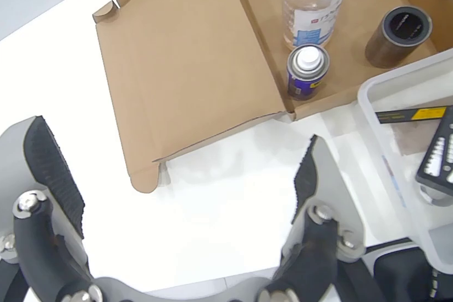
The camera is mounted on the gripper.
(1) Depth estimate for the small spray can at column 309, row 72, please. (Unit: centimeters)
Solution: 28.4 cm
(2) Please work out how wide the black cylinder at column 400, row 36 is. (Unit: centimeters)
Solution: 5.0 cm
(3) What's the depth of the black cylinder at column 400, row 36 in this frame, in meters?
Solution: 0.304 m
